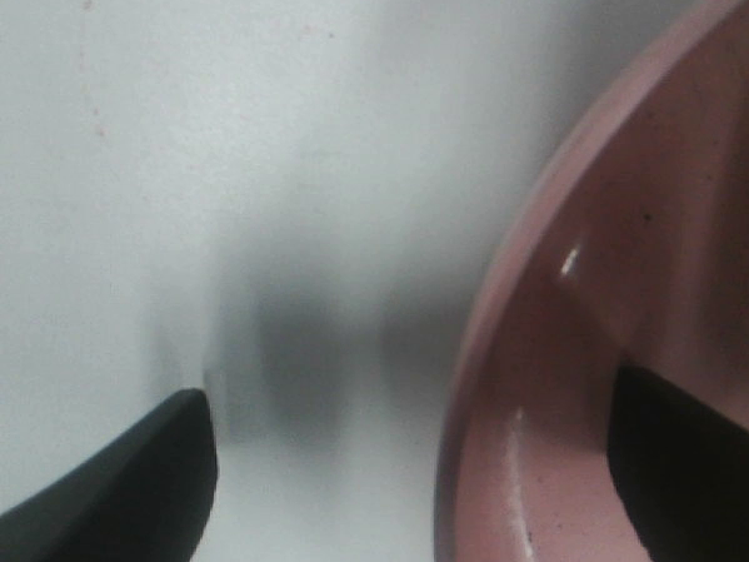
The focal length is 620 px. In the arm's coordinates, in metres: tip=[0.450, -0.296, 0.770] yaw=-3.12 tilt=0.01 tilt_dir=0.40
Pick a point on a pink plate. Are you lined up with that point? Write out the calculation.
Pink plate: at (502, 347)
Where the gripper would land: (424, 438)
Offset right in the image ≈ 0.013 m
Offset up in the image ≈ 0.022 m
Image right, in the arm's axes = (cos(yaw), sin(yaw)) = (cos(-3.12), sin(-3.12)) = (-1.000, -0.022)
Image up, in the arm's axes = (-sin(yaw), cos(yaw)) = (0.022, -1.000)
Move = offset right × image right + offset up × image up = 0.013 × (-1.000, -0.022) + 0.022 × (0.022, -1.000) = (-0.013, -0.022) m
Goal = tip + move = (0.450, -0.296) + (-0.013, -0.022) = (0.437, -0.318) m
Length of the move = √((-0.013)² + (-0.022)²) = 0.026 m
Lined up (within 0.02 m)? 0.026 ≥ 0.02, so no
